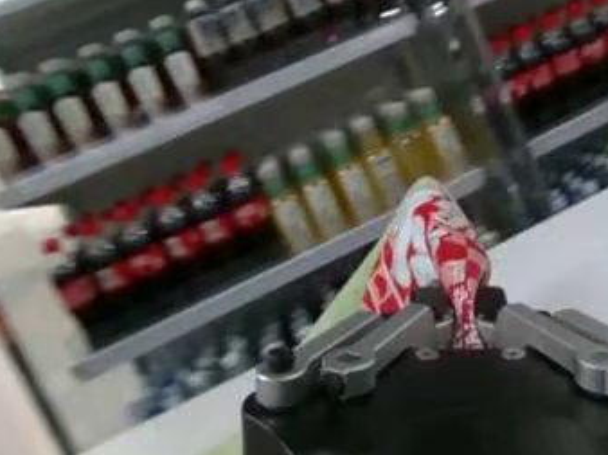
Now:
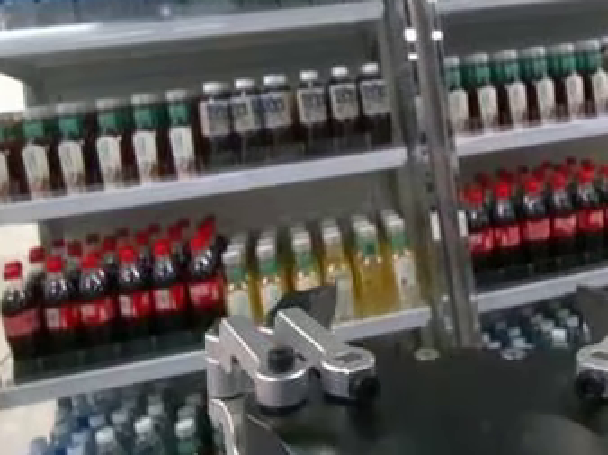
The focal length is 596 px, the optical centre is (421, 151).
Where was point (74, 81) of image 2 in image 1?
[49, 53]
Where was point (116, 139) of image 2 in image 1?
[113, 83]
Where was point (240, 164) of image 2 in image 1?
[249, 74]
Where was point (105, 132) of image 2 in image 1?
[99, 79]
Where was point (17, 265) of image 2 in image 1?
[53, 239]
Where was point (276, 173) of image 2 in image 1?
[288, 72]
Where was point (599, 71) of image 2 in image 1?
out of view
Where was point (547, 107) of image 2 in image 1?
out of view
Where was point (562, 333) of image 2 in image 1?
out of view
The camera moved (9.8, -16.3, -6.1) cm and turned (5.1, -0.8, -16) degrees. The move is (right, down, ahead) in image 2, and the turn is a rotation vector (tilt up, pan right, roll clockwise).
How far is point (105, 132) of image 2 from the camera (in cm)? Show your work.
Same point in image 1: (99, 79)
Lens distortion: small
Without the rotation = (99, 79) rotated by (-5.1, 0.8, 16) degrees = (138, 49)
Shift in y = 49 - 132 = -83 px
Pixels from centre = 49 - 151 = -102 px
Depth = (focal length * move down - pixels from centre * move ahead) / shift = (596 * (-16.3) - (-102) * (-6.1)) / (-83) = (-9714.8 - 622.2) / (-83) = -10337 / (-83) = 124.5 cm
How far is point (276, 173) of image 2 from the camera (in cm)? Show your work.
Same point in image 1: (288, 72)
Lens distortion: small
Without the rotation = (288, 72) rotated by (-5.1, 0.8, 16) degrees = (317, 93)
Shift in y = 93 - 173 = -80 px
Pixels from centre = 93 - 151 = -58 px
Depth = (focal length * move down - pixels from centre * move ahead) / shift = (596 * (-16.3) - (-58) * (-6.1)) / (-80) = (-9714.8 - 353.8) / (-80) = -10068.6 / (-80) = 125.9 cm
